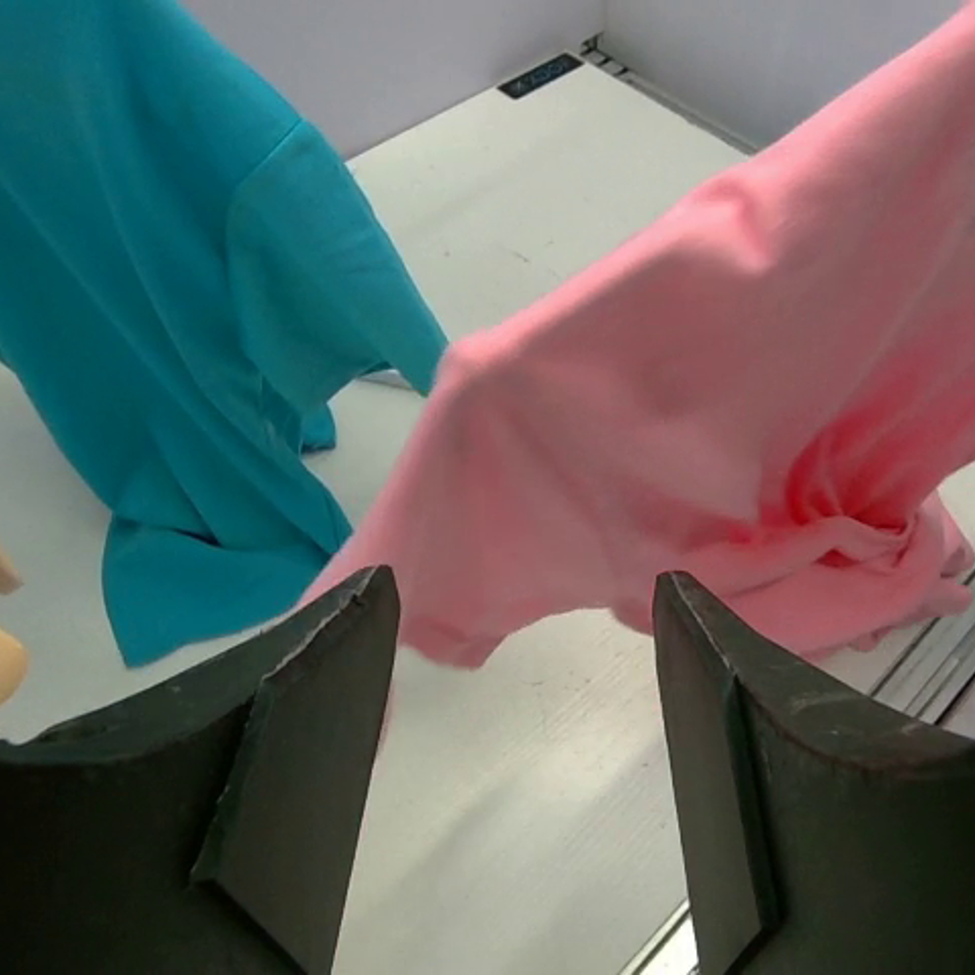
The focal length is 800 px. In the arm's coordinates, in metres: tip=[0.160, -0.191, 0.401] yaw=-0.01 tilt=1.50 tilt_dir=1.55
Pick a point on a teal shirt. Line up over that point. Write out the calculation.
Teal shirt: pixel (141, 228)
Going straight down, the gripper lands at: (519, 901)
Error right in the image ≈ -0.172 m
Error up in the image ≈ 0.222 m
Image right, in the arm's axes = (cos(yaw), sin(yaw)) = (cos(-0.01), sin(-0.01)) = (1.000, -0.010)
Image up, in the arm's axes = (-sin(yaw), cos(yaw)) = (0.010, 1.000)
Move = error right × image right + error up × image up = -0.172 × (1.000, -0.010) + 0.222 × (0.010, 1.000) = (-0.170, 0.224) m
Target = tip + move = (0.160, -0.191) + (-0.170, 0.224) = (-0.010, 0.033) m
Distance to move = √((-0.170)² + 0.224²) = 0.281 m
Lined up already (within 0.02 m)? 0.281 ≥ 0.02, so no
